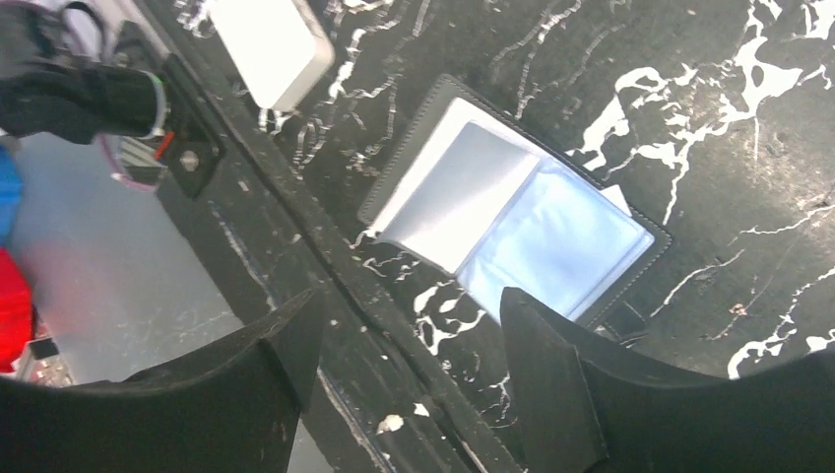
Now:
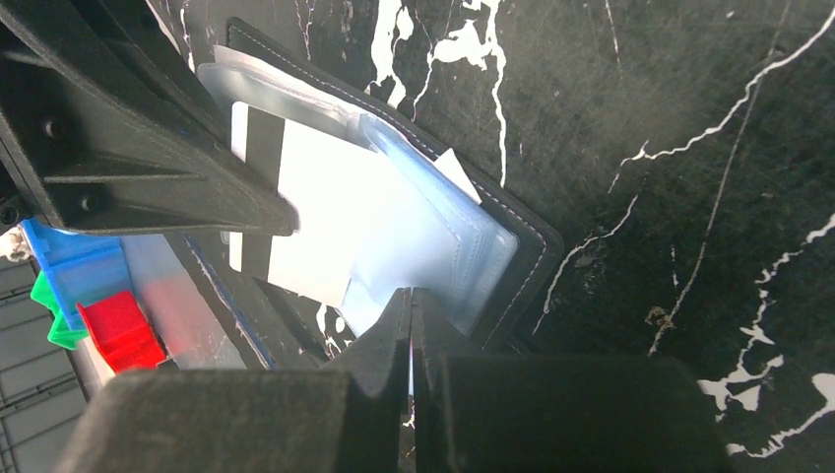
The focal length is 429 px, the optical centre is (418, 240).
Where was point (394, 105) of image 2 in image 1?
[590, 167]
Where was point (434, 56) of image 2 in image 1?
[637, 151]
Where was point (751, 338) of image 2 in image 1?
[783, 320]
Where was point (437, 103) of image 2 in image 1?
[629, 176]
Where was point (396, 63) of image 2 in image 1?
[604, 145]
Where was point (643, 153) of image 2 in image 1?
[753, 230]
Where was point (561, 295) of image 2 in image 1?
[681, 294]
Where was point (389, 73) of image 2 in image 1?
[595, 149]
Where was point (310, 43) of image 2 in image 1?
[525, 108]
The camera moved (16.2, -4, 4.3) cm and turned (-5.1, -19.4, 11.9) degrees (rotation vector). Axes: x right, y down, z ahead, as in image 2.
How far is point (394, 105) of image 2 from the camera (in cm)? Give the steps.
Same point in image 1: (590, 167)
Lens distortion: small
Without the rotation = (590, 167) rotated by (5.1, 19.4, -11.9) degrees = (770, 45)
Shift in x = 770 - 394 = 376 px
Pixels from centre = 770 - 418 = 352 px
Depth = (focal length · move right - pixels from centre · move ahead) / shift = (429 · 16.2 - 352 · 4.3) / 376 = (6949.8 - 1513.6) / 376 = 5436.2 / 376 = 14.5 cm
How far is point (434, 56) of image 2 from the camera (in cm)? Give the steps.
Same point in image 1: (637, 151)
Lens distortion: small
Without the rotation = (637, 151) rotated by (5.1, 19.4, -11.9) degrees = (841, 2)
Shift in x = 841 - 434 = 407 px
Pixels from centre = 841 - 418 = 423 px
Depth = (focal length · move right - pixels from centre · move ahead) / shift = (429 · 16.2 - 423 · 4.3) / 407 = (6949.8 - 1818.9) / 407 = 5130.9 / 407 = 12.6 cm
